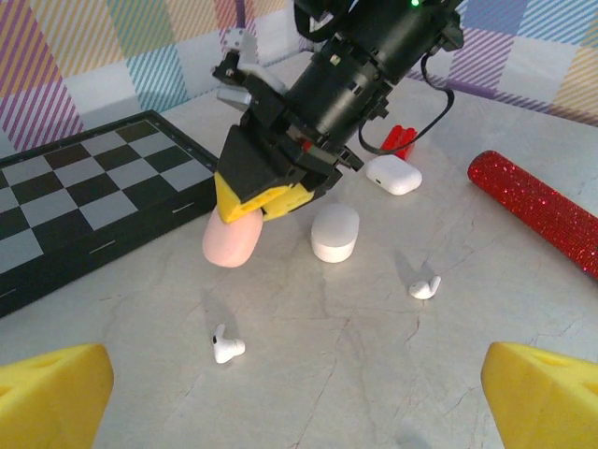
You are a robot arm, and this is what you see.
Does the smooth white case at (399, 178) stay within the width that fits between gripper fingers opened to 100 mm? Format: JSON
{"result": true}
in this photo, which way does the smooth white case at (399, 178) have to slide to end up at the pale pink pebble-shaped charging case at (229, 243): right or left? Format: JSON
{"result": "left"}
